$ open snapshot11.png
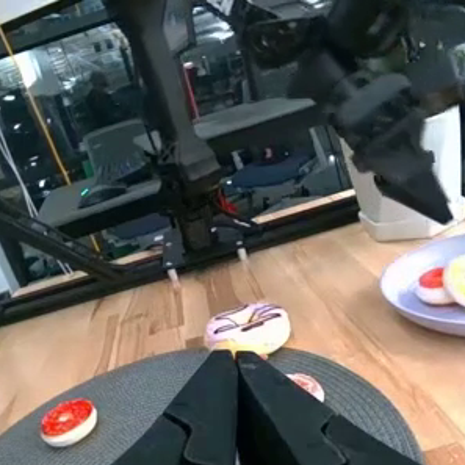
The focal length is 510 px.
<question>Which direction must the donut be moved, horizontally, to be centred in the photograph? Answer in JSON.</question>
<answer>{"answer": "right"}</answer>
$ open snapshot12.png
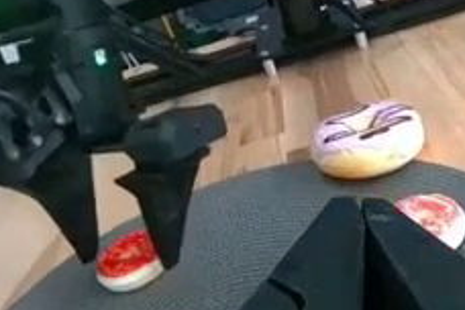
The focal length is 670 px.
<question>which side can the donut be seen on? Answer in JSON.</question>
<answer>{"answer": "right"}</answer>
